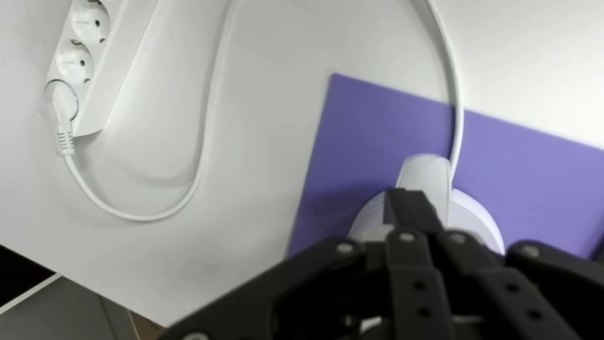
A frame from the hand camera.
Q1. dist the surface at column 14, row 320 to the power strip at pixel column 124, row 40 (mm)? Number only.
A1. 1003

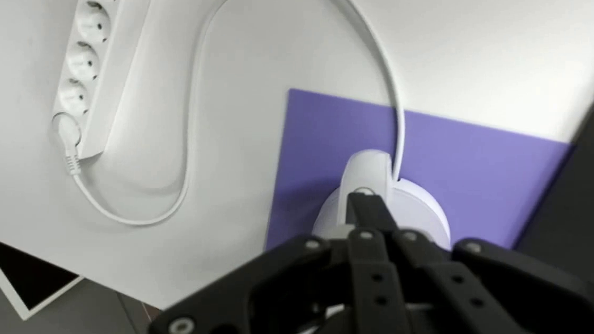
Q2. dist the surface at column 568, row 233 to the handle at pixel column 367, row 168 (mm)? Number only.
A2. 226

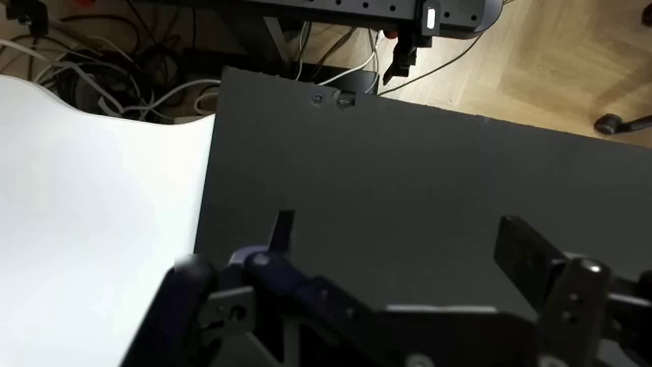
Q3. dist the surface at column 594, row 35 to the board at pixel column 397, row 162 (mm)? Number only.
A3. 1235

